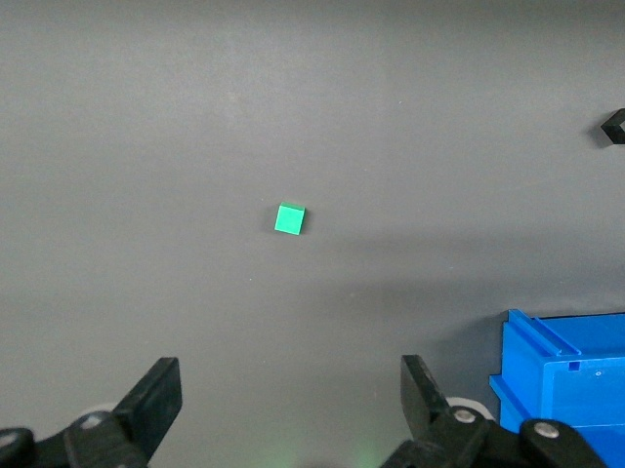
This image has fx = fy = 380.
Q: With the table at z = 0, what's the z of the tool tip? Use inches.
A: 16.2
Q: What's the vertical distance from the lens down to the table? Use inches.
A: 21.9
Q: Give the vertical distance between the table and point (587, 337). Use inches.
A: 2.8
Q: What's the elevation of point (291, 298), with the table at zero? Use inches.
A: 0.0
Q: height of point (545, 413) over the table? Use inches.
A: 5.6
